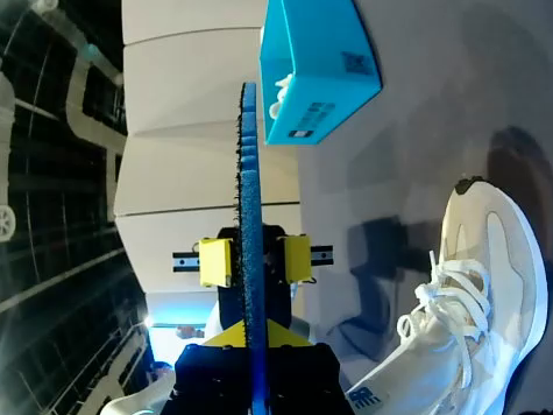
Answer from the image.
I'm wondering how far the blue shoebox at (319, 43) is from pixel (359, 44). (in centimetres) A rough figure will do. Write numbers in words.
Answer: seven centimetres
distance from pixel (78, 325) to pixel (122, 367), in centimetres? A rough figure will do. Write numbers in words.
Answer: two hundred twenty-five centimetres
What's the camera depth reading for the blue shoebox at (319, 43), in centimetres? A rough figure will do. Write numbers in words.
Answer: thirty-one centimetres
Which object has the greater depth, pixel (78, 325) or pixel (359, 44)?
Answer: pixel (78, 325)
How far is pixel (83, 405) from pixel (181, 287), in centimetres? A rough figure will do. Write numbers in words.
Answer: six hundred forty-seven centimetres
